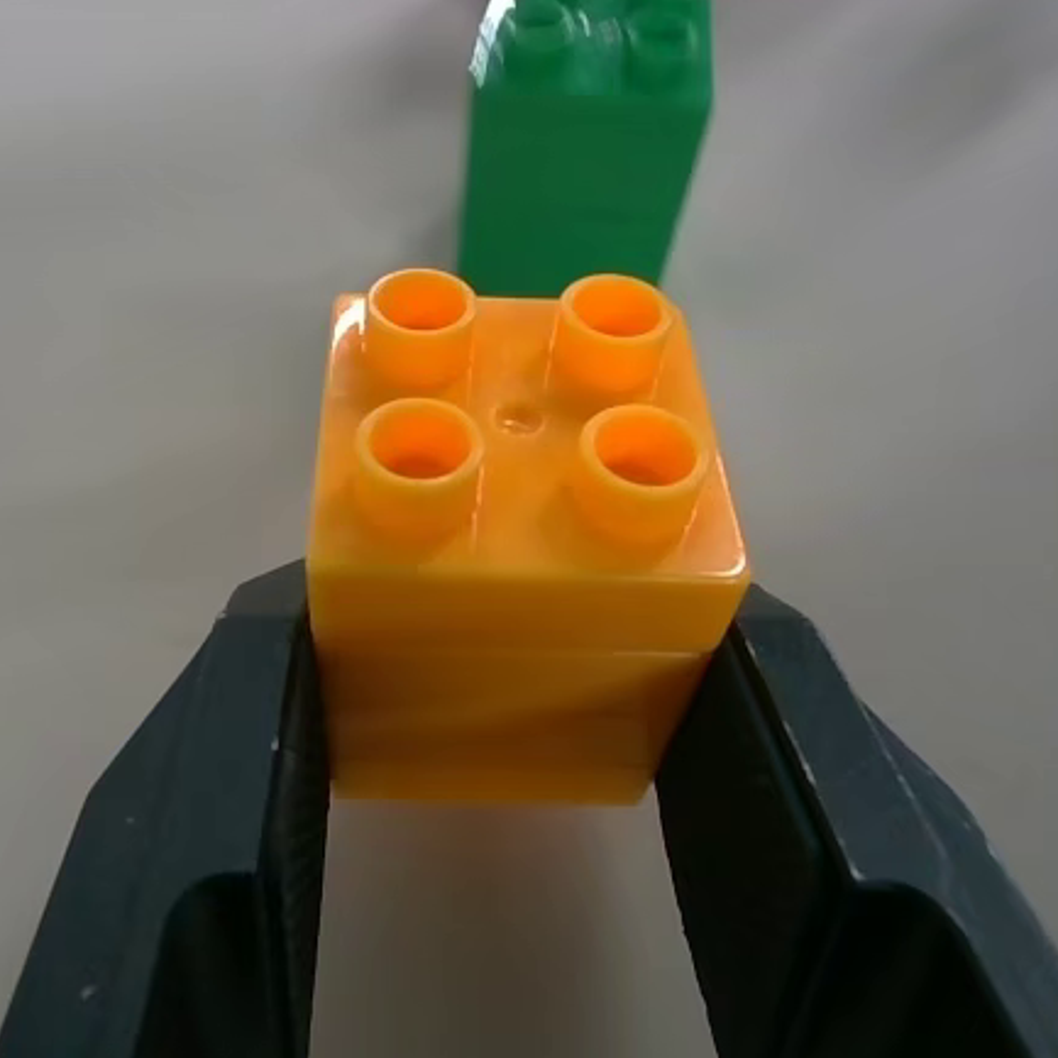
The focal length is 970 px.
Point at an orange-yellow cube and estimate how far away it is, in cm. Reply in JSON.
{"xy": [529, 568], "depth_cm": 7.1}
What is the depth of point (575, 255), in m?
0.140
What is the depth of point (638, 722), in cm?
8.1
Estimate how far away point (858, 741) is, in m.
0.065
